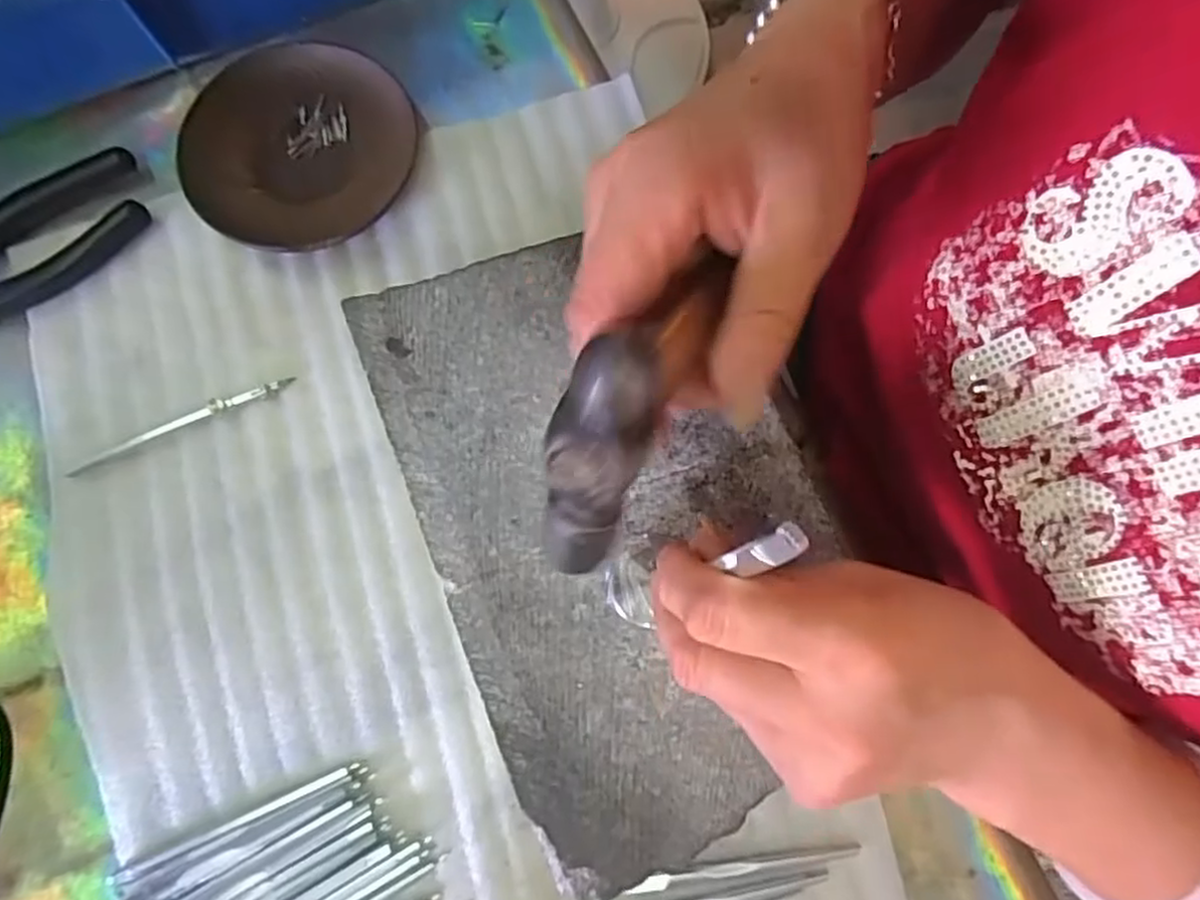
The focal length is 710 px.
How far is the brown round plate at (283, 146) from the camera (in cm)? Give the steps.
Opposite edges: (177, 145), (419, 145)
Real size ≈ 12.2 cm
Size in the image = 419 − 177 = 242 px
Depth = focal length × real size / size in the image = 710 × 12.2 / 242 = 35.8 cm
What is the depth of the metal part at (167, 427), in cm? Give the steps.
Opposite edges: (66, 472), (294, 379)
Real size ≈ 11.7 cm
Size in the image = √((294 − 66)² + (472 − 379)²) = 246 px
Depth = focal length × real size / size in the image = 710 × 11.7 / 246 = 33.8 cm
